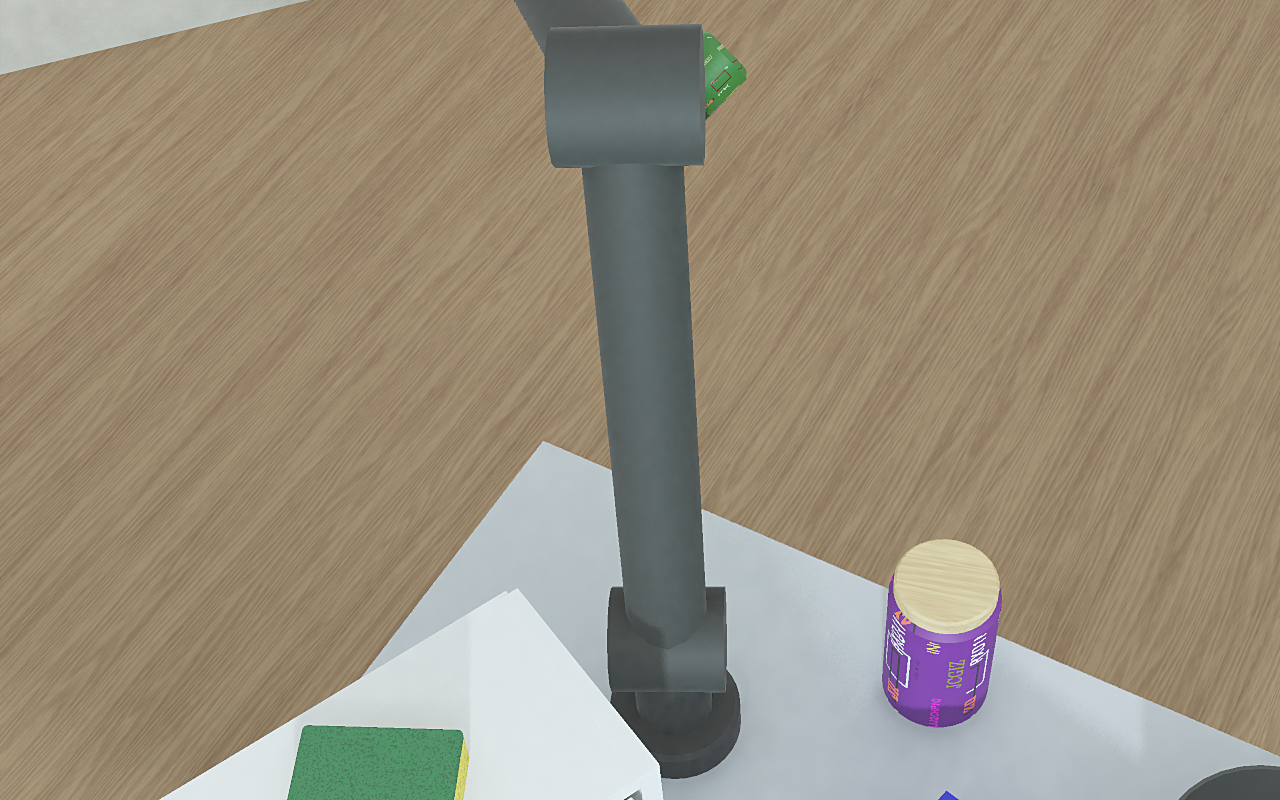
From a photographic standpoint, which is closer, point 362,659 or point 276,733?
point 276,733

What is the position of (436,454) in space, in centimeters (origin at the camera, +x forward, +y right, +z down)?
(272.7, -31.1, 8.3)

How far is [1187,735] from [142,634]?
1.613 meters

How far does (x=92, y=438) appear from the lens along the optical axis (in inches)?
109.93

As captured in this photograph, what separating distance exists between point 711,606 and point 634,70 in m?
0.481

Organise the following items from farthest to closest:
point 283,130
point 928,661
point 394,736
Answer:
point 283,130 > point 928,661 > point 394,736

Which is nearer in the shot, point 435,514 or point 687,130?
point 687,130

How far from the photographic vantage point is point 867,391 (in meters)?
2.751

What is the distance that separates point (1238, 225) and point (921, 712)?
5.816ft

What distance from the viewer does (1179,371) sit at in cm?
273.6

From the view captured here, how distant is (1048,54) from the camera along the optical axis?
3232 millimetres

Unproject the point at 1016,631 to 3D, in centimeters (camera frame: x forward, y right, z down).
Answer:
(245.8, 51.9, 31.9)

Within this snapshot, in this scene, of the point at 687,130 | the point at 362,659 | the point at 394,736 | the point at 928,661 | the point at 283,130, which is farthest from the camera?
the point at 283,130

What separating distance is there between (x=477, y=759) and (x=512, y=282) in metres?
1.810

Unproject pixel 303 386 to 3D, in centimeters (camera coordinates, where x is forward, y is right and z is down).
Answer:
(283.3, -53.5, -2.1)

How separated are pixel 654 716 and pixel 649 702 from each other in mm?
18

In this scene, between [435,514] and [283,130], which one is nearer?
[435,514]

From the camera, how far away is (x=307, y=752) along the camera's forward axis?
1169 mm

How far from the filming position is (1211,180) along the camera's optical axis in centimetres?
299.7

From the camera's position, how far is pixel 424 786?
1147 mm

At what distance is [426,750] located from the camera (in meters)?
1.164

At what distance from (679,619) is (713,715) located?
15.3cm

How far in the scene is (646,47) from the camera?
99.0cm
